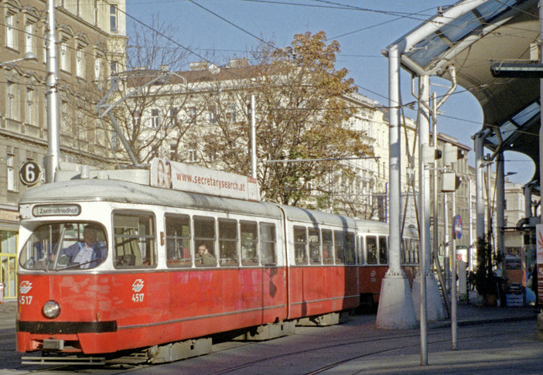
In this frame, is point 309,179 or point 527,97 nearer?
point 527,97

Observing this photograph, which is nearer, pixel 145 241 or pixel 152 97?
pixel 145 241

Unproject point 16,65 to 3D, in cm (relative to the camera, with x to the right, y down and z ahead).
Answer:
(-1198, -574, 4732)

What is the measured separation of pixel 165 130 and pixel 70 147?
881cm

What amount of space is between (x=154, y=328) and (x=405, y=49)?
453 inches

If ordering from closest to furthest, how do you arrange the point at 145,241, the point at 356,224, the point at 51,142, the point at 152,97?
the point at 145,241, the point at 51,142, the point at 356,224, the point at 152,97

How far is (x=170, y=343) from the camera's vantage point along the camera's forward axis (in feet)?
52.8

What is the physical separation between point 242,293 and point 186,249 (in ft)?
8.68

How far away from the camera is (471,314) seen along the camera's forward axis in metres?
29.3

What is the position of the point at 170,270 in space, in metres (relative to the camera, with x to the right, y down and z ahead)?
(-1.58, 1.30, 15.69)

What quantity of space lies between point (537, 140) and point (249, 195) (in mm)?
21650

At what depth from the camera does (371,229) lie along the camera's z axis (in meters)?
29.3

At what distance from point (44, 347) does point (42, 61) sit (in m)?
36.6

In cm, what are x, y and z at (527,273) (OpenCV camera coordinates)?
(880, 295, 3397)

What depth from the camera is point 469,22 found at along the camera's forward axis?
2478cm

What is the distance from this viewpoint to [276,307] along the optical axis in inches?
812

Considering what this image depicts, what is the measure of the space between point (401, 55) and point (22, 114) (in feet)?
93.8

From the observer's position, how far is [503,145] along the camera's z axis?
121 feet

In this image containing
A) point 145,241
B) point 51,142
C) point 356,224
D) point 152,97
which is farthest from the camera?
point 152,97

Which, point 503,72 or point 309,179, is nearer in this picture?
point 503,72

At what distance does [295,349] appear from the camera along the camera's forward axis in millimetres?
18289

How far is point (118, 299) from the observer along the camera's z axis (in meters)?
14.4

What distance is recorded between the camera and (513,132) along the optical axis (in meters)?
36.3
